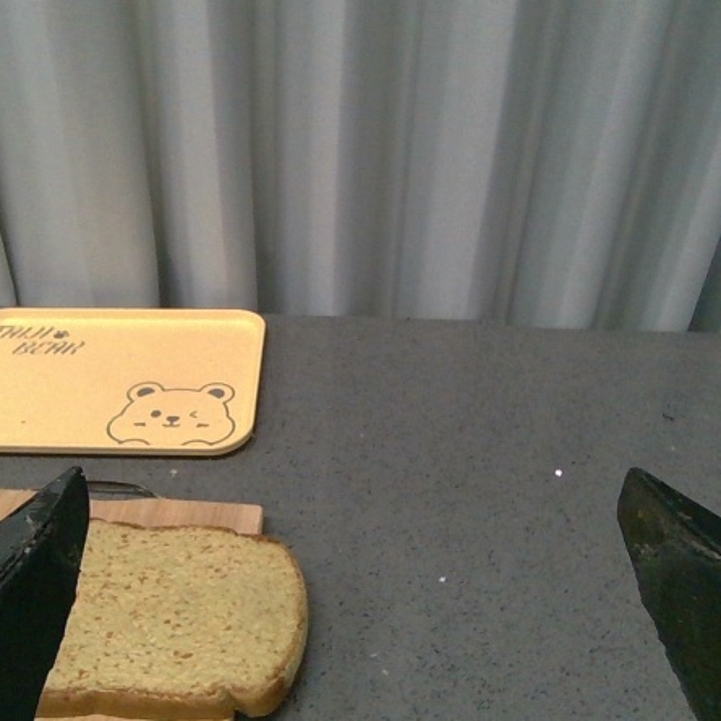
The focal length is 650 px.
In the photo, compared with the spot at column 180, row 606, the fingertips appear higher.
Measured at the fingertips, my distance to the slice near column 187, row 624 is 28.7 cm.
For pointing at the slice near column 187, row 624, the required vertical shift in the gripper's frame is down.
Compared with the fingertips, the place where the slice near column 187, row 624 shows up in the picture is lower.
